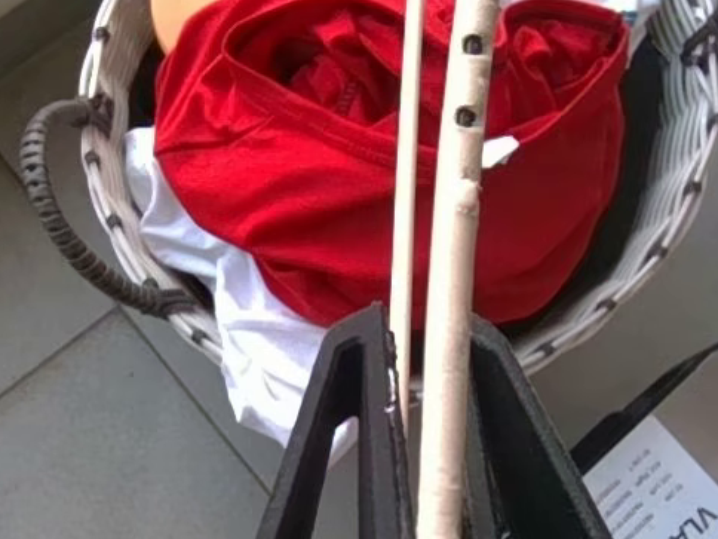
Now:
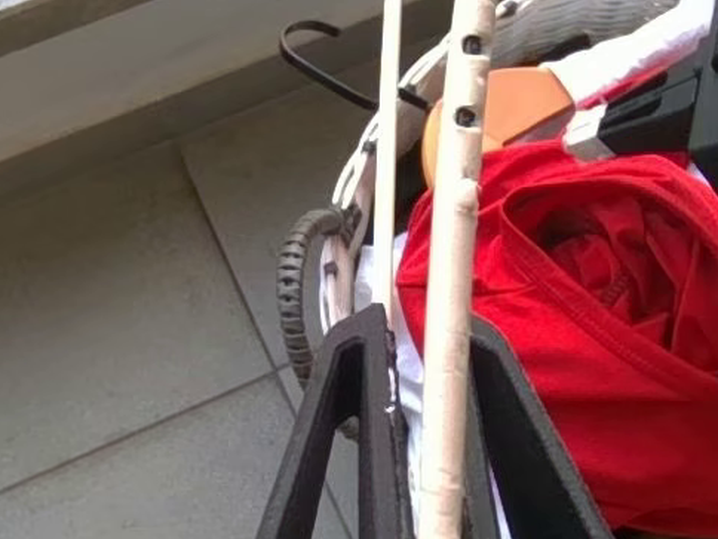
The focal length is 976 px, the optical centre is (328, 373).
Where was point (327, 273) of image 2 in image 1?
[89, 163]
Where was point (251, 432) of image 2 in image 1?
[110, 370]
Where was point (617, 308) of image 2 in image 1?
[352, 113]
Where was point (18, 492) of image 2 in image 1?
out of view
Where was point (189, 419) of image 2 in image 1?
[45, 372]
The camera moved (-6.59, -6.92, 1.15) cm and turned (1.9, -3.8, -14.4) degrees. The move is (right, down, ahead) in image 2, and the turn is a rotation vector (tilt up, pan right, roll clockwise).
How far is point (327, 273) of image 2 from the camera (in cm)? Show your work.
In image 1: (89, 163)
Lens distortion: small
Without the rotation = (89, 163) rotated by (-1.9, 3.8, 14.4) degrees = (212, 155)
Disparity in y = 155 - 273 = -118 px
Pixels from centre = 155 - 373 = -218 px
Depth = (focal length · move down - pixels from centre · move ahead) / disparity = (976 · (-6.92) - (-218) · 1.15) / (-118) = (-6753.92 - (-250.7)) / (-118) = -6503.22 / (-118) = 55.1 cm
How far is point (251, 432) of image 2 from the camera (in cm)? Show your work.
In image 1: (110, 370)
Lens distortion: small
Without the rotation = (110, 370) rotated by (-1.9, 3.8, 14.4) degrees = (180, 356)
Disparity in y = 356 - 432 = -76 px
Pixels from centre = 356 - 373 = -17 px
Depth = (focal length · move down - pixels from centre · move ahead) / disparity = (976 · (-6.92) - (-17) · 1.15) / (-76) = (-6753.92 - (-19.55)) / (-76) = -6734.37 / (-76) = 88.6 cm
